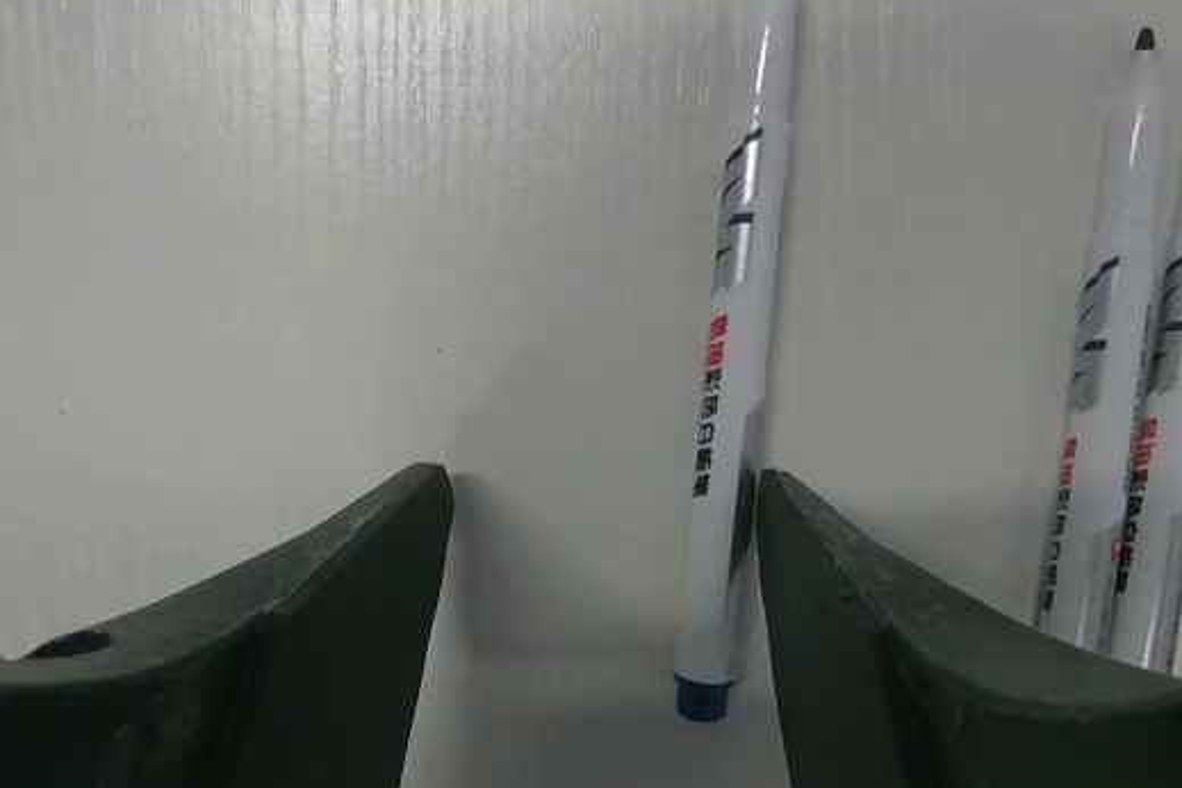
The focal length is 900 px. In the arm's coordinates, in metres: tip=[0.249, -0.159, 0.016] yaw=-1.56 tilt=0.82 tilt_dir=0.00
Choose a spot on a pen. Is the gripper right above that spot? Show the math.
Pen: at (736, 349)
Spot straight below the gripper: (642, 494)
Gap right in the picture ≈ 0.015 m
Gap up in the picture ≈ 0.025 m
Picture right, in the arm's axes = (cos(yaw), sin(yaw)) = (cos(-1.56), sin(-1.56)) = (0.011, -1.000)
Picture up, in the arm's axes = (-sin(yaw), cos(yaw)) = (1.000, 0.011)
Move = gap right × picture right + gap up × picture up = 0.015 × (0.011, -1.000) + 0.025 × (1.000, 0.011) = (0.025, -0.015) m
Goal = tip + move = (0.249, -0.159) + (0.025, -0.015) = (0.274, -0.174) m
Distance to move = √(0.025² + (-0.015)²) = 0.029 m
Lined up (within 0.02 m)? 0.029 ≥ 0.02, so no
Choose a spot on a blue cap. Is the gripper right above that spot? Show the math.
Blue cap: at (700, 698)
Spot straight below the gripper: (642, 494)
Gap right in the picture ≈ 0.010 m
Gap up in the picture ≈ -0.035 m
Picture right, in the arm's axes = (cos(yaw), sin(yaw)) = (cos(-1.56), sin(-1.56)) = (0.011, -1.000)
Picture up, in the arm's axes = (-sin(yaw), cos(yaw)) = (1.000, 0.011)
Move = gap right × picture right + gap up × picture up = 0.010 × (0.011, -1.000) + (-0.035) × (1.000, 0.011) = (-0.035, -0.010) m
Goal = tip + move = (0.249, -0.159) + (-0.035, -0.010) = (0.214, -0.169) m
Distance to move = √((-0.035)² + (-0.010)²) = 0.036 m
Lined up (within 0.02 m)? 0.036 ≥ 0.02, so no
